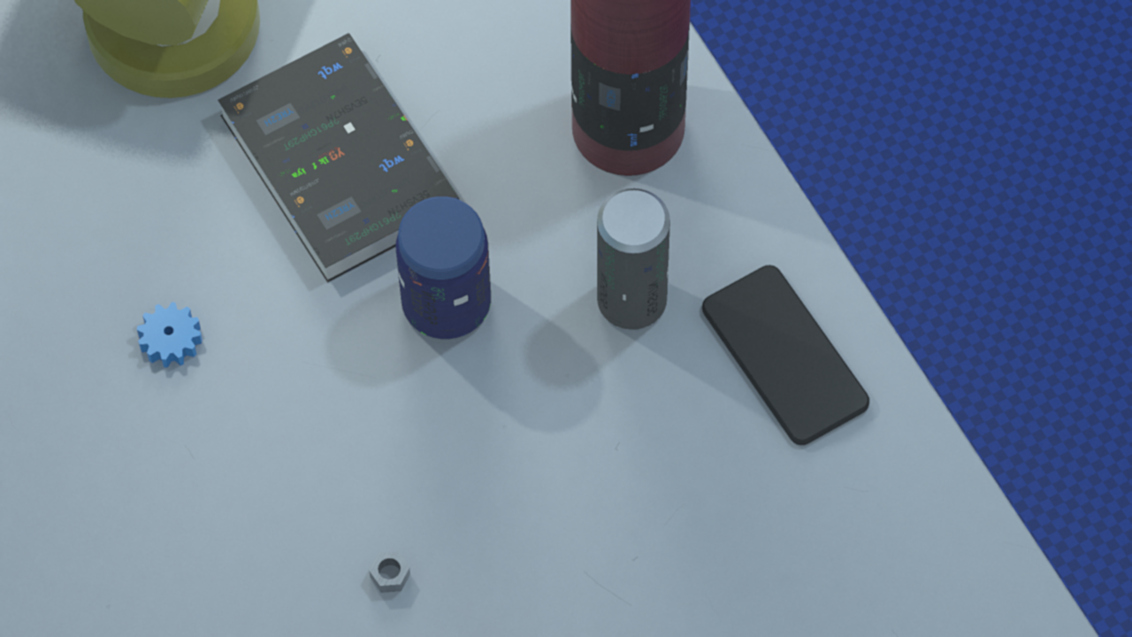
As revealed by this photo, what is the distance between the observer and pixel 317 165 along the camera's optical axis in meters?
2.818

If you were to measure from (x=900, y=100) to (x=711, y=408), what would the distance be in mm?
1220

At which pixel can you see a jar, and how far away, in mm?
[443, 268], 2680 mm

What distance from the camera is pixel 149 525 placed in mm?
2713

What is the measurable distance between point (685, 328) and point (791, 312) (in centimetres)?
8.0

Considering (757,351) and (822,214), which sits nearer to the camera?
(757,351)

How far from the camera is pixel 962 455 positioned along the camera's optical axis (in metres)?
2.733

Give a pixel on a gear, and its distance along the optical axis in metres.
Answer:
(164, 342), 2.764 metres

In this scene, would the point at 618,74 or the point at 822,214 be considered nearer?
the point at 618,74

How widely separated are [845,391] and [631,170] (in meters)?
0.245

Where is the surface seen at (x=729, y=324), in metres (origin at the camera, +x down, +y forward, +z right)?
(0.004, 2.774, 0.123)

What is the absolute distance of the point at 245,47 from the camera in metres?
2.869

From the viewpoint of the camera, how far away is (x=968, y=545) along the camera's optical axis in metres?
2.701

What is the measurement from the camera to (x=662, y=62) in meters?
2.700

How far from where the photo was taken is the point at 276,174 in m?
2.815

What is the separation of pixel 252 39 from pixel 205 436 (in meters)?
0.334

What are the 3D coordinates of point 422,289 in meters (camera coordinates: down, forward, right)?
(-0.021, 2.706, -0.105)

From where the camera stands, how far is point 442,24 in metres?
2.902

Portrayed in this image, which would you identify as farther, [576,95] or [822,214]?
[822,214]
